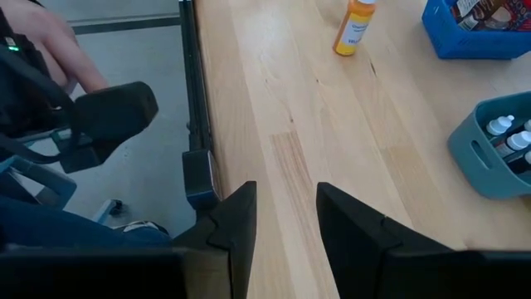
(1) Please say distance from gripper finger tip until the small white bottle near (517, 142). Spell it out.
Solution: Thirty-four centimetres
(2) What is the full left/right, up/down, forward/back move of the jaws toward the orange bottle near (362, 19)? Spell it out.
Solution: Right by eleven centimetres / up by nine centimetres / forward by twenty-eight centimetres
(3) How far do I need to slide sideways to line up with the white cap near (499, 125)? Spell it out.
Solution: Right by twenty-six centimetres
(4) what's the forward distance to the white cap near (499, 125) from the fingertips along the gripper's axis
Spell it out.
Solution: Twenty centimetres
